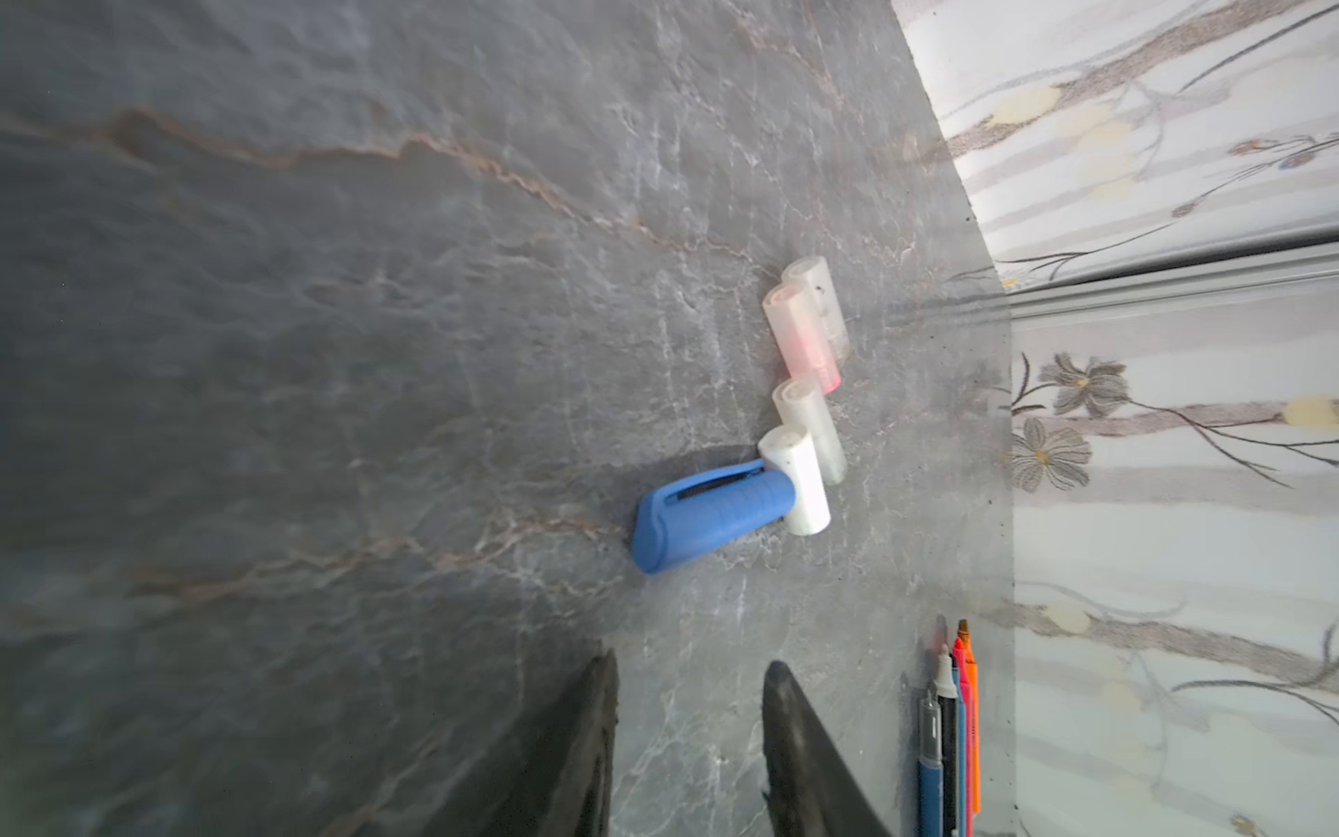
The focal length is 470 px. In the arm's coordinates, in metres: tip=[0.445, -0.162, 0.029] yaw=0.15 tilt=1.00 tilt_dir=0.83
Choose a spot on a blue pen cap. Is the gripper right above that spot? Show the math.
Blue pen cap: at (694, 515)
Spot straight below the gripper: (635, 661)
Gap right in the image ≈ 0.009 m
Gap up in the image ≈ 0.029 m
Image right, in the arm's axes = (cos(yaw), sin(yaw)) = (cos(0.15), sin(0.15)) = (0.989, 0.149)
Image up, in the arm's axes = (-sin(yaw), cos(yaw)) = (-0.149, 0.989)
Move = gap right × image right + gap up × image up = 0.009 × (0.989, 0.149) + 0.029 × (-0.149, 0.989) = (0.005, 0.030) m
Target = tip + move = (0.445, -0.162) + (0.005, 0.030) = (0.450, -0.132) m
Length of the move = √(0.005² + 0.030²) = 0.030 m
Lined up (within 0.02 m)? 0.030 ≥ 0.02, so no
